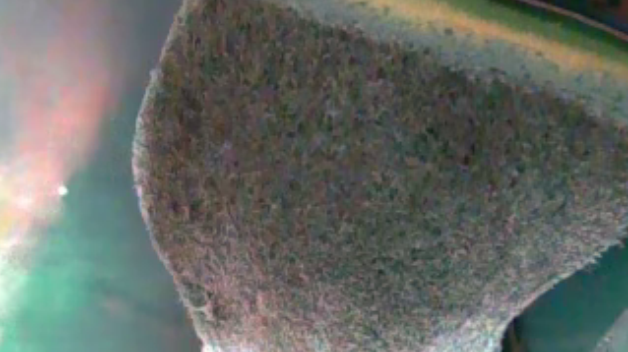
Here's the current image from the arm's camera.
Operator: So how far away from us is the spot at 347,311 in this picture? Reply in plain English.
Robot: Approximately 0.083 m.
Operator: Which is at less depth: the spot at 300,14 or the spot at 148,16? Reply in plain English.
Robot: Going with the spot at 300,14.
Operator: The spot at 69,65: less than 0.22 m from camera? Answer yes or no.
Robot: yes
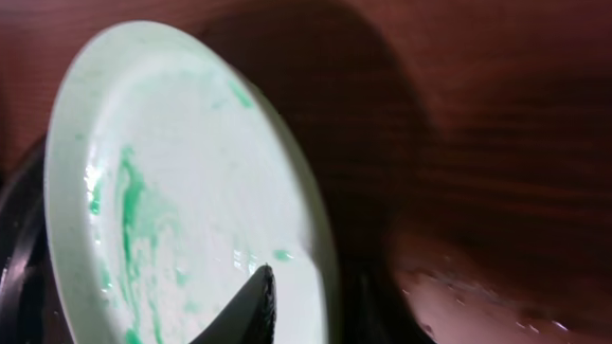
Operator: So how far away from us is the spot at 466,168 in this picture? Reply in plain English.
Robot: Approximately 0.116 m.
Operator: Which is at less depth: the spot at 20,149 or the spot at 582,109? Reply in plain English.
Robot: Going with the spot at 582,109.
Operator: The spot at 574,157: less than 0.07 m from camera? Answer yes or no.
Robot: no
